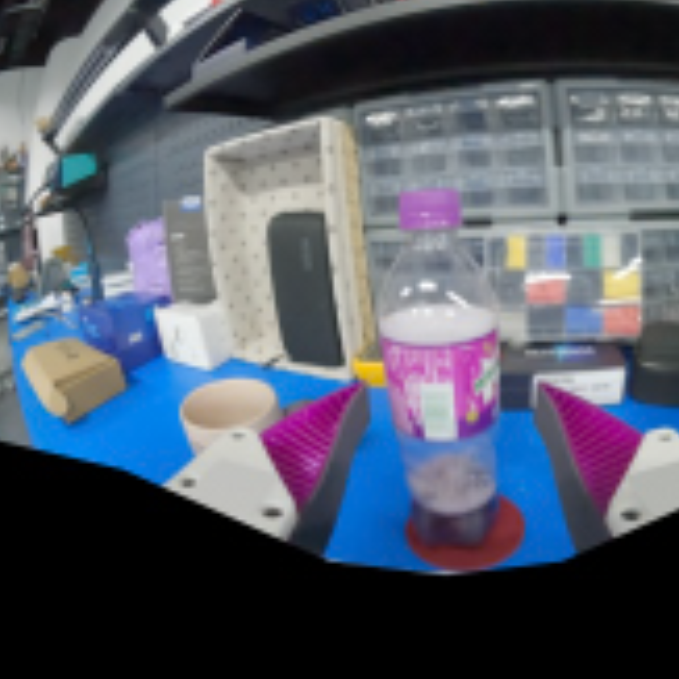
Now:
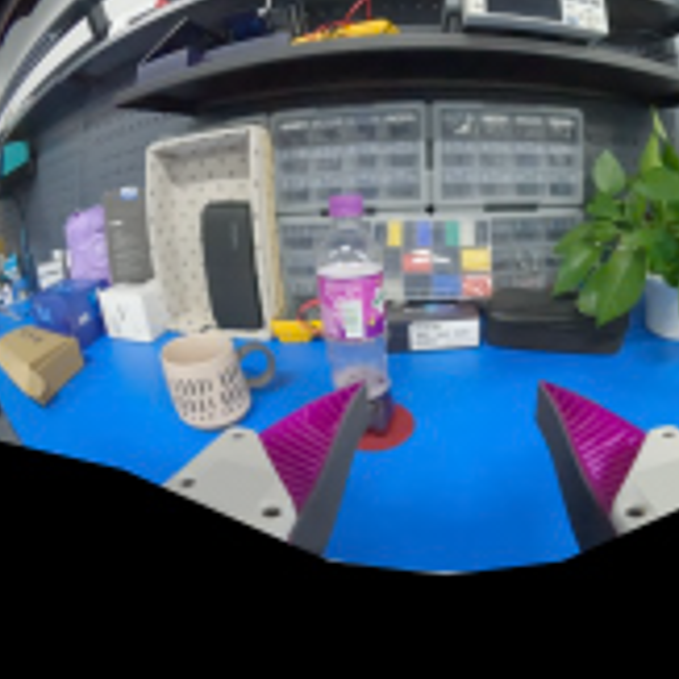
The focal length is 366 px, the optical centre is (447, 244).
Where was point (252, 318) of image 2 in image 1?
[330, 354]
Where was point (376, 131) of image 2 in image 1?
[487, 119]
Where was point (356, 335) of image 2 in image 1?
[443, 434]
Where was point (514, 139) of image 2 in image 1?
[660, 126]
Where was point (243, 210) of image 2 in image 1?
[317, 221]
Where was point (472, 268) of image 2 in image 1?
[617, 297]
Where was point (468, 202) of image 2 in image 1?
[610, 208]
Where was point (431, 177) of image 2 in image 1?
[561, 176]
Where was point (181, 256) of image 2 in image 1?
[252, 274]
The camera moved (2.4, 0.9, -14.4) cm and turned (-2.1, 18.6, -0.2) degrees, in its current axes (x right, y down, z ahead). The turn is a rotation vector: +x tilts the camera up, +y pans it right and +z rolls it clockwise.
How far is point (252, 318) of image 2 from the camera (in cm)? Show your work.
Match in image 1: (330, 354)
Lens distortion: too large to triangulate
Depth by eye ≈ 54.3 cm
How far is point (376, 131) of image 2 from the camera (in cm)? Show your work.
Match in image 1: (487, 119)
Lens distortion: small
Without the rotation = (487, 119) rotated by (2.1, -18.6, 0.2) degrees = (367, 101)
Shift in y = 101 - 131 = -30 px
Pixels from centre = 101 - 244 = -143 px
Depth = (focal length · move down - pixels from centre · move ahead) / shift = (366 · 0.9 - (-143) · (-14.4)) / (-30) = (329.4 - 2059.2) / (-30) = -1729.8 / (-30) = 57.7 cm
